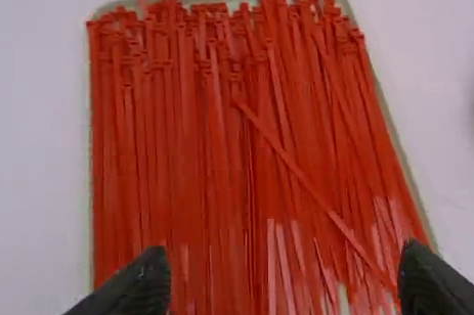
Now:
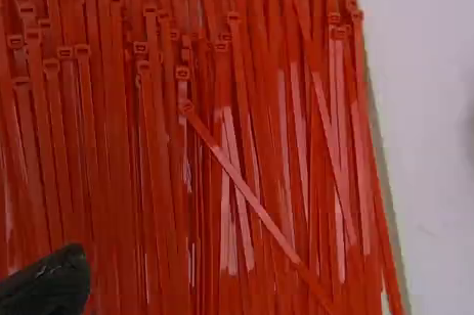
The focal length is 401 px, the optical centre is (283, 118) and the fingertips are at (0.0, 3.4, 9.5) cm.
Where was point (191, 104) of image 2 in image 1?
[240, 95]
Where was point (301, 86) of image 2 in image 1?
[322, 84]
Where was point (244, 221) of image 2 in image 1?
[284, 180]
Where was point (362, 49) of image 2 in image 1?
[367, 59]
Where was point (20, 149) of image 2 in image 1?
[124, 123]
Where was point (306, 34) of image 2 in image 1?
[323, 51]
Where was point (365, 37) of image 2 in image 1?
[369, 51]
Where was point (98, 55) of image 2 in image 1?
[177, 67]
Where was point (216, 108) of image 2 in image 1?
[259, 98]
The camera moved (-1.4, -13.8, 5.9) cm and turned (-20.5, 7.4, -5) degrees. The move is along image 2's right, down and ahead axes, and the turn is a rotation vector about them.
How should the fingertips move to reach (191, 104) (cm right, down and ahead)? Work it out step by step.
Same point in image 1: (240, 95)
Lens distortion: small
Corrected for the turn = (240, 95) rotated by (20.5, -7.4, 5) degrees = (189, -68)
Parallax in y = -68 - 104 = -172 px
Pixels from centre = -68 - 118 = -186 px
Depth = (focal length * move down - pixels from centre * move ahead) / parallax = (401 * (-13.8) - (-186) * 5.9) / (-172) = (-5533.8 - (-1097.4)) / (-172) = -4436.4 / (-172) = 25.8 cm
Right of the camera = (x - centre x) * depth / focal length = (191 - 283) * 25.8 / 401 = -5.9 cm
Down from the camera = (y - centre y) * depth / focal length = (104 - 118) * 25.8 / 401 = -0.9 cm
Offset = (right, down, depth) - fingertips = (-5.9, -0.9, 25.8) - (0.0, 3.4, 9.5) = (-5.9, -4.3, 16.3) cm
Is that point where the fingertips would close? no
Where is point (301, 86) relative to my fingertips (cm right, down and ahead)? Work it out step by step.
Same point in image 1: (322, 84)
Lens distortion: small
Corrected for the turn = (322, 84) rotated by (20.5, -7.4, 5) degrees = (281, -70)
Parallax in y = -70 - 86 = -156 px
Pixels from centre = -70 - 118 = -188 px
Depth = (focal length * move down - pixels from centre * move ahead) / parallax = (401 * (-13.8) - (-188) * 5.9) / (-156) = (-5533.8 - (-1109.2)) / (-156) = -4424.6 / (-156) = 28.4 cm
Right of the camera = (x - centre x) * depth / focal length = (301 - 283) * 28.4 / 401 = 1.3 cm
Down from the camera = (y - centre y) * depth / focal length = (86 - 118) * 28.4 / 401 = -2.3 cm
Offset = (right, down, depth) - fingertips = (1.3, -2.3, 28.4) - (0.0, 3.4, 9.5) = (1.3, -5.7, 18.9) cm
Is that point where the fingertips would close? no
